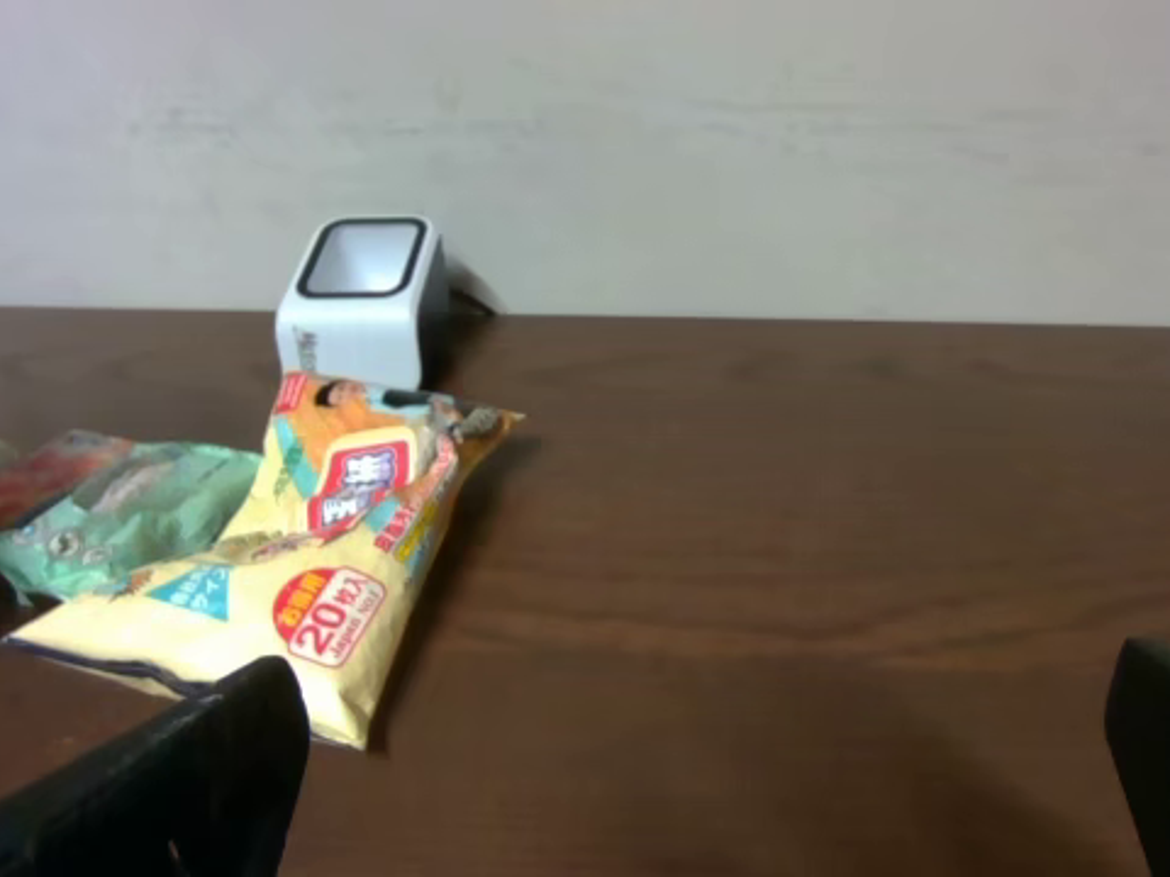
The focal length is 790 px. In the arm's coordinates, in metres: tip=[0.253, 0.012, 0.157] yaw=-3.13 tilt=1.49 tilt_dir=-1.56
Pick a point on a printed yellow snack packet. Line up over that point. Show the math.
Printed yellow snack packet: at (298, 593)
Going straight down, the gripper lands: below the image
Gap right in the image ≈ -0.146 m
Gap up in the image ≈ 0.157 m
Image right, in the arm's axes = (cos(yaw), sin(yaw)) = (cos(-3.13), sin(-3.13)) = (-1.000, -0.012)
Image up, in the arm's axes = (-sin(yaw), cos(yaw)) = (0.012, -1.000)
Move = gap right × image right + gap up × image up = -0.146 × (-1.000, -0.012) + 0.157 × (0.012, -1.000) = (0.148, -0.155) m
Goal = tip + move = (0.253, 0.012) + (0.148, -0.155) = (0.401, -0.143) m
Length of the move = √(0.148² + (-0.155)²) = 0.214 m
Lined up before the move (within 0.02 m)? 0.214 ≥ 0.02, so no
